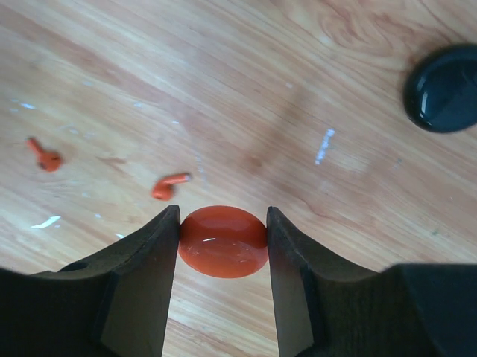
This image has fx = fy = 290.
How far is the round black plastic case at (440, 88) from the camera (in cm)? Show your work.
Actual size: about 4.6 cm
Endpoints: (440, 49), (440, 132)
Size in the image = 132 - 49 = 83 px
Depth = focal length * actual size / size in the image = 290 * 4.6 / 83 = 16.1 cm
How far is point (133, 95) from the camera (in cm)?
20.2
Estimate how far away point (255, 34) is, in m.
0.176
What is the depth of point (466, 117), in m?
0.161
